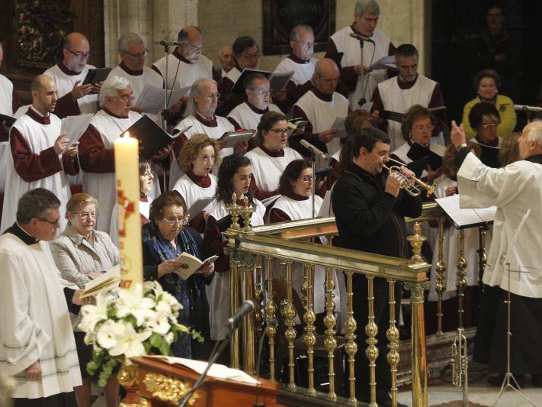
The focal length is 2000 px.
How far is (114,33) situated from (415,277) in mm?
14502

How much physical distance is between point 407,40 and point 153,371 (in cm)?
1657

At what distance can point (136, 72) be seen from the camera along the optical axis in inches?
787

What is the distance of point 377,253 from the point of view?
11.8m

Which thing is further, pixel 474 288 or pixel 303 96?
pixel 303 96

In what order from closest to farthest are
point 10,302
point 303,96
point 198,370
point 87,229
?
point 198,370 < point 10,302 < point 87,229 < point 303,96

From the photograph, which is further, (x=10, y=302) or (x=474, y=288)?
(x=474, y=288)

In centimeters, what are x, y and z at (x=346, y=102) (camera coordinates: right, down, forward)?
(77, -103, 2038)

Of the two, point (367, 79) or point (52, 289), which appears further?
point (367, 79)

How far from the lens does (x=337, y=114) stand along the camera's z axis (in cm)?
2009

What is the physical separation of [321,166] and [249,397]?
40.8 feet

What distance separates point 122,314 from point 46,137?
9.92m

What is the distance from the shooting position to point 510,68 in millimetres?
24083

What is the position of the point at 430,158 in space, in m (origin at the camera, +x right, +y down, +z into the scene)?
(1.39, -0.39, 17.38)

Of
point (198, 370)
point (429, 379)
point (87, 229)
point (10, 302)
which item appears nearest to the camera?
point (198, 370)

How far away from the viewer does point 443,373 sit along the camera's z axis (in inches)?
576

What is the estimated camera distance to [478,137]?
57.5ft

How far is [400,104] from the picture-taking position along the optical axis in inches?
794

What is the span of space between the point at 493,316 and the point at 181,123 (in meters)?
4.84

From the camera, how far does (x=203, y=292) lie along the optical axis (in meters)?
12.9

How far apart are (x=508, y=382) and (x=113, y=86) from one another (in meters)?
5.03

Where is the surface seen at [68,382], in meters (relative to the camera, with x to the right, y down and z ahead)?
(-1.04, 0.92, 10.27)

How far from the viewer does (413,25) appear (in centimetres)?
2303
